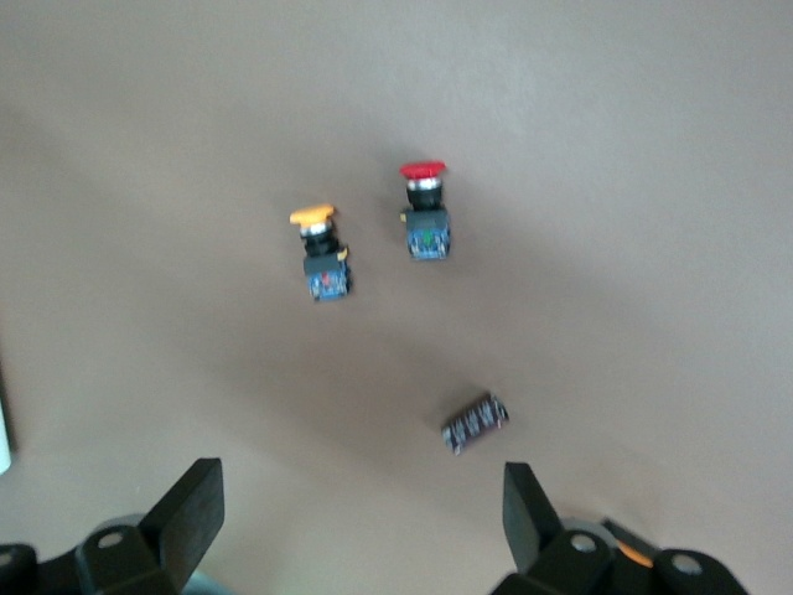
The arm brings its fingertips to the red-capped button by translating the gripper 3.2 centimeters to the right, 13.6 centimeters up and 23.5 centimeters forward.
